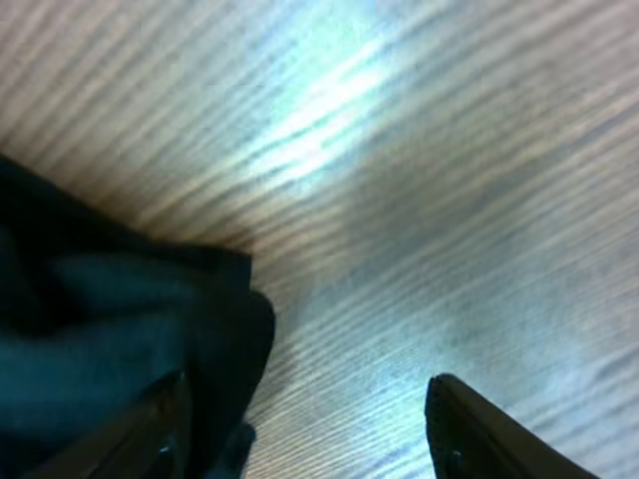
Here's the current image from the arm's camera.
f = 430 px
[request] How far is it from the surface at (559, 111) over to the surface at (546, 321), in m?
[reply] approx. 0.087 m
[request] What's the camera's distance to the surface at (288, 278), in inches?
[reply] approx. 7.8 in
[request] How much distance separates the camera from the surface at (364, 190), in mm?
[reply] approx. 183 mm
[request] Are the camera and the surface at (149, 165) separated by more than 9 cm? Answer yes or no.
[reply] yes
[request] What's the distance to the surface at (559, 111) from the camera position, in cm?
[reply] approx. 16.6 cm
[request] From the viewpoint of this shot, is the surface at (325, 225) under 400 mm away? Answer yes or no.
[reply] yes
